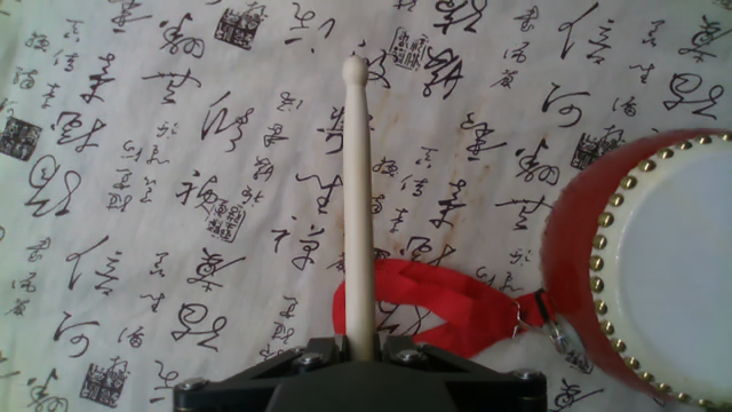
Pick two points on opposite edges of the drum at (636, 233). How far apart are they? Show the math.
Physical size ≈ 15.7 cm
Edges: (636, 141), (636, 388)
Size in pixels = 388 - 141 = 247 px
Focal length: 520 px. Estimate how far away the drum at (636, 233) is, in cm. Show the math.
Depth = focal length × physical size / size in pixels = 520 × 15.7 / 247 = 33.1 cm
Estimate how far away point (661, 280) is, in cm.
29.9
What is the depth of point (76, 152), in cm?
42.5
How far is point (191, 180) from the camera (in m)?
0.423
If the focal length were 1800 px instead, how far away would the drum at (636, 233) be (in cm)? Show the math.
Depth = focal length × physical size / size in pixels = 1800 × 15.7 / 247 = 114.4 cm
